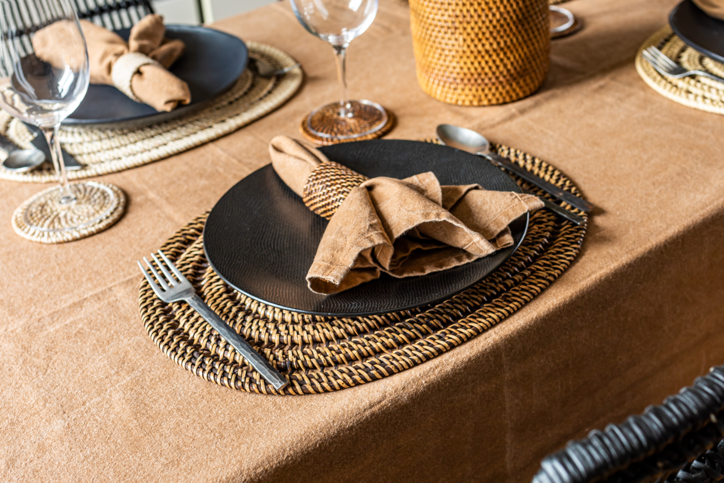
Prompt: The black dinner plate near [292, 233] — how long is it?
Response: 28.0 centimetres

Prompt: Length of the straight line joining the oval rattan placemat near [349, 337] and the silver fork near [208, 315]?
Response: 11.6 centimetres

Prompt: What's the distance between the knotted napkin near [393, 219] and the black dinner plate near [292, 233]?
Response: 10.6 centimetres

